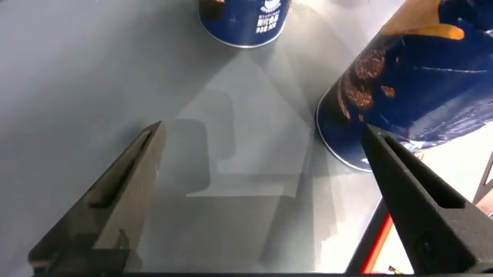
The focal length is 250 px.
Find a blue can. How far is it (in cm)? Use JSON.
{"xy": [243, 22], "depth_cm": 15.8}
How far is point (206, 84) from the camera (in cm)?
16.4
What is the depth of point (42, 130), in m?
0.143
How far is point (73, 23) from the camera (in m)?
0.173
